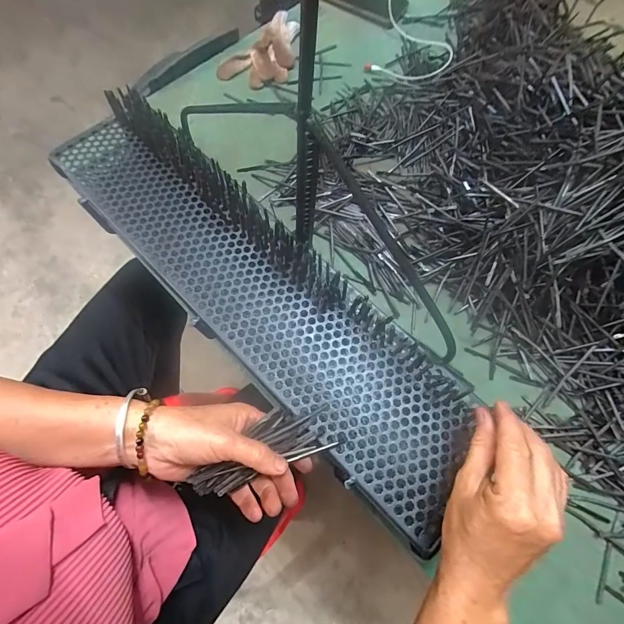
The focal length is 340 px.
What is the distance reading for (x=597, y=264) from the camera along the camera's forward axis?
0.392 metres

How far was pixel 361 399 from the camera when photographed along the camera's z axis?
1.076 feet

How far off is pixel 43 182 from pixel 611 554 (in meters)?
1.763

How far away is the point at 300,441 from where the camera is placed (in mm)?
306

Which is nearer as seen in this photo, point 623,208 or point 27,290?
point 623,208

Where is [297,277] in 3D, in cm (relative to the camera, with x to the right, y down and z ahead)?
(-1.6, -3.7, 36.9)

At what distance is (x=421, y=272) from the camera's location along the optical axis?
45.9 cm

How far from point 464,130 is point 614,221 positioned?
9.42 inches

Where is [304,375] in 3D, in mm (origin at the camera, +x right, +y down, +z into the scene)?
(-8, 63, 334)

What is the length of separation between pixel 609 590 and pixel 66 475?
1.741 ft

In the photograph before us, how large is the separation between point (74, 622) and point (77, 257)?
4.102 feet

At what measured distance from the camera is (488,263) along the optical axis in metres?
0.423

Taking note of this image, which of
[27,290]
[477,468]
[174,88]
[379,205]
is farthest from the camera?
[27,290]

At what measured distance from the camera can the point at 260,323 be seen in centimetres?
35.1

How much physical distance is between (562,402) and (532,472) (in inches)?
9.17

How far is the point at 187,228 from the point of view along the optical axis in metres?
0.390

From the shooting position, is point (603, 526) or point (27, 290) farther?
point (27, 290)

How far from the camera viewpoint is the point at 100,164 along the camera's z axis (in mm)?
425

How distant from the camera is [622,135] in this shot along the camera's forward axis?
0.385m

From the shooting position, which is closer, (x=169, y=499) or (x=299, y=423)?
(x=299, y=423)

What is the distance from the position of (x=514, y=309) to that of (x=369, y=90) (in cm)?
43.9

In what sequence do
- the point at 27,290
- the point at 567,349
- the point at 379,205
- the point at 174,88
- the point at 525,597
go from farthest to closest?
1. the point at 27,290
2. the point at 174,88
3. the point at 379,205
4. the point at 567,349
5. the point at 525,597

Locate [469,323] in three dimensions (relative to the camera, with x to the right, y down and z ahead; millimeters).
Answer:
(207, 16, 442)
